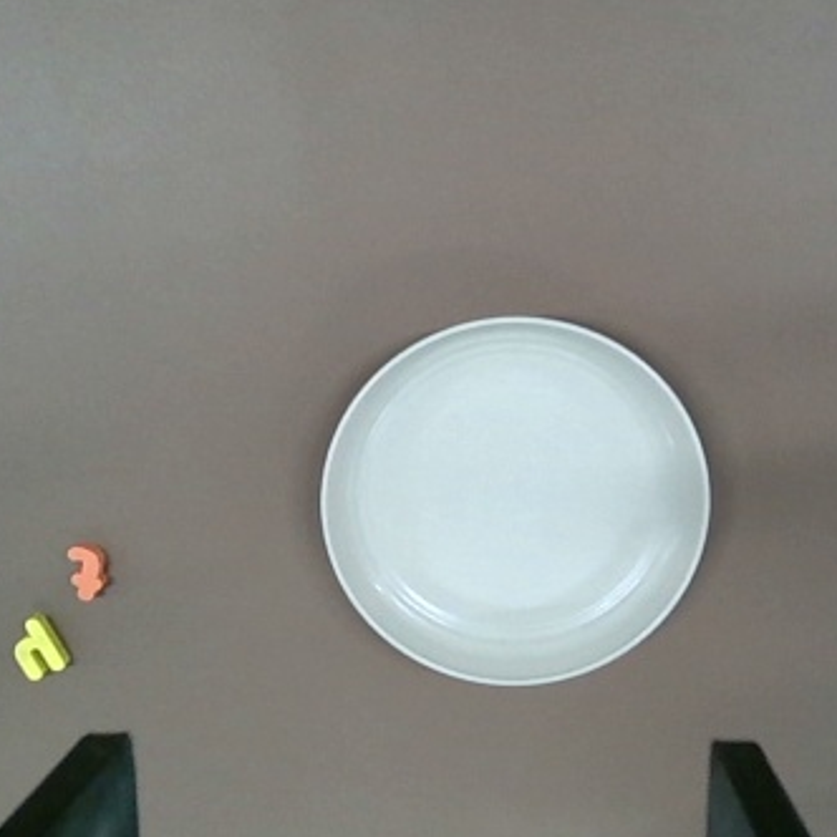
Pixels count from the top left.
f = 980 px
Query: Side offset from my fingertips to the beige plate at (515, 502) in inches?
Result: right by 1.0
Query: What's the approach distance from the fingertips to the beige plate at (515, 502) in inches? Digits only.
Result: 13.9
